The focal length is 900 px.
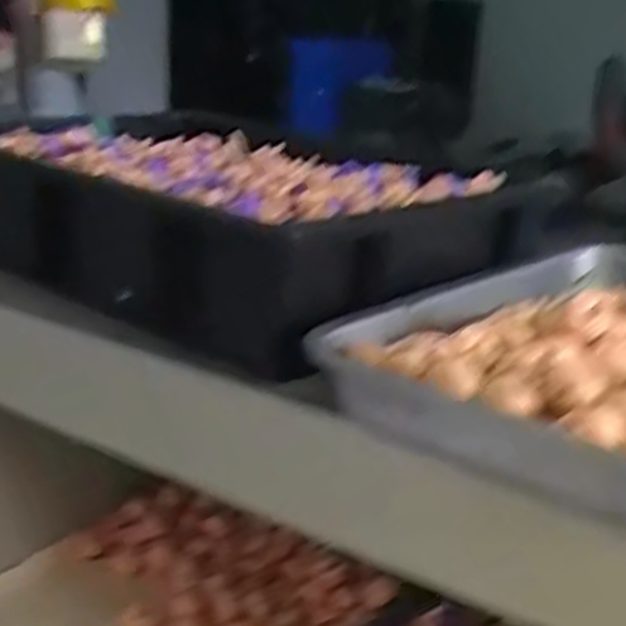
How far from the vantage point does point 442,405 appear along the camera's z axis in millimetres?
399

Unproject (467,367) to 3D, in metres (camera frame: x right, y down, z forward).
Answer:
(0.068, 0.024, 0.399)

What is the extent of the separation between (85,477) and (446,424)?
438 mm

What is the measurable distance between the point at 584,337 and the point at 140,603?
41.9 centimetres

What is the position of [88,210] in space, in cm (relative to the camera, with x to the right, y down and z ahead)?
(-14.0, -6.4, 56.7)

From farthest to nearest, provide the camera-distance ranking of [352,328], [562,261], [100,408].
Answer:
1. [562,261]
2. [100,408]
3. [352,328]

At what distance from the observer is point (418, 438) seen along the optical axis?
16.89 inches

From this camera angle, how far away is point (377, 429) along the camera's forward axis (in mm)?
436

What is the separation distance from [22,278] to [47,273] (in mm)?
25

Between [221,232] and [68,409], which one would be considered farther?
[68,409]

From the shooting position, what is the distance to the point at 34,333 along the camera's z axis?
58.8cm

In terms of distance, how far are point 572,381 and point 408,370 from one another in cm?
7.5

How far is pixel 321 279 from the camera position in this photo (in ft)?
1.57

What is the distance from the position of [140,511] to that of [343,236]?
438 mm

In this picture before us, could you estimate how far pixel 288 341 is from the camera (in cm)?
49.1

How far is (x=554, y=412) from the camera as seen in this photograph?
37.6 cm

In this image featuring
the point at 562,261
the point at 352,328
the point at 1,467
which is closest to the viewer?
the point at 352,328

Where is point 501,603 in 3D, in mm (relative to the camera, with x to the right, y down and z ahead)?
(95, 146, 449)

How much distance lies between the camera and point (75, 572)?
75.1 cm

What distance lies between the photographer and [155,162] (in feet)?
2.62

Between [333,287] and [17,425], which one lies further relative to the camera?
[17,425]

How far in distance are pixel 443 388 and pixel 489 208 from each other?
241 millimetres

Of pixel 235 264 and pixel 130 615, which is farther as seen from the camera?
pixel 130 615
